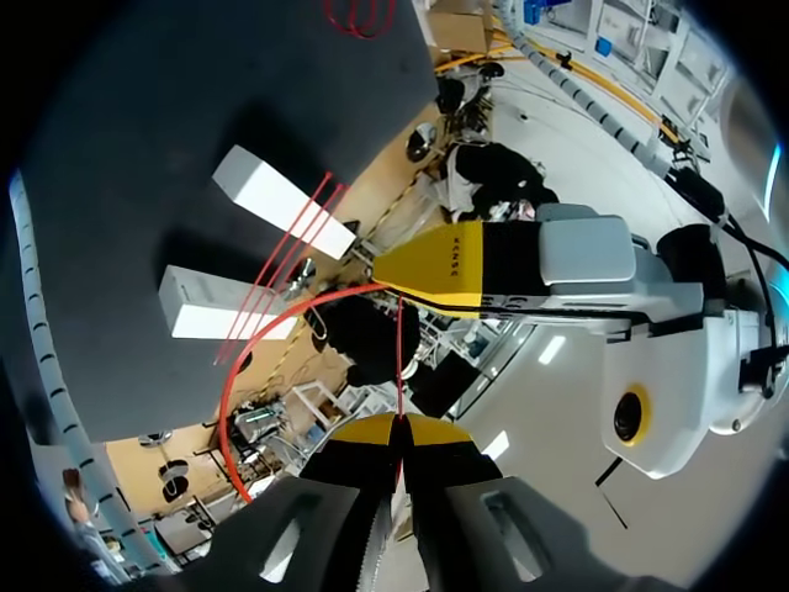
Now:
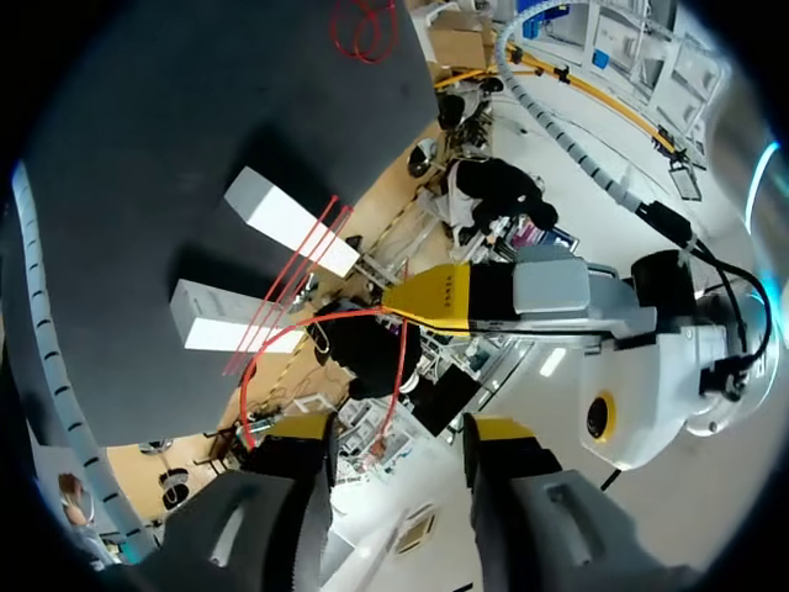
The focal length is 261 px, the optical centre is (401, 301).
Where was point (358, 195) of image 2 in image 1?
[354, 174]
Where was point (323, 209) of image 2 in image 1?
[316, 186]
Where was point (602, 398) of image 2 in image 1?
[633, 394]
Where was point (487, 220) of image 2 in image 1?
[487, 205]
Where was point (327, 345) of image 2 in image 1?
[324, 332]
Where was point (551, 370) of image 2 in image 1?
[550, 358]
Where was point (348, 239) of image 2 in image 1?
[345, 224]
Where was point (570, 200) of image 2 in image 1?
[570, 187]
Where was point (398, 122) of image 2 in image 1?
[396, 100]
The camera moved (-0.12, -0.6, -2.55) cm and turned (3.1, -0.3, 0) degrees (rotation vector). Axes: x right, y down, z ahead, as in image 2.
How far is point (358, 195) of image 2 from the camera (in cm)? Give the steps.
In image 1: (354, 174)
Lens distortion: too large to triangulate
Estimated depth ~ 57.0 cm
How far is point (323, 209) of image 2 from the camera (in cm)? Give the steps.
In image 1: (316, 186)
Lens distortion: too large to triangulate
Estimated depth ~ 51.6 cm
